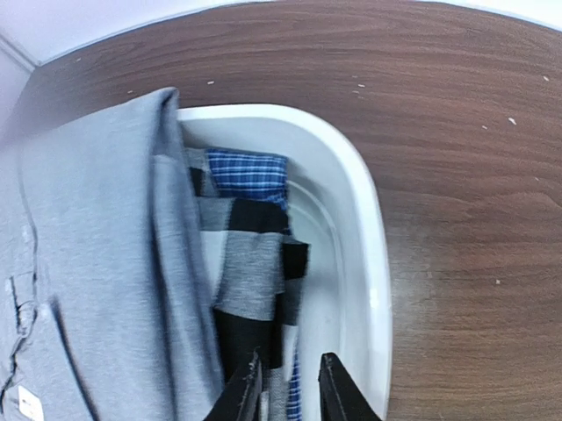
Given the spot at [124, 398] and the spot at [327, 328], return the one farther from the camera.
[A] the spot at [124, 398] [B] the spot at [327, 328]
B
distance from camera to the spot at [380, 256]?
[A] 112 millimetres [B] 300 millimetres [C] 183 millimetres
A
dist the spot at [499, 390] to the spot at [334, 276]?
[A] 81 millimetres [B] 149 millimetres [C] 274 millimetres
B
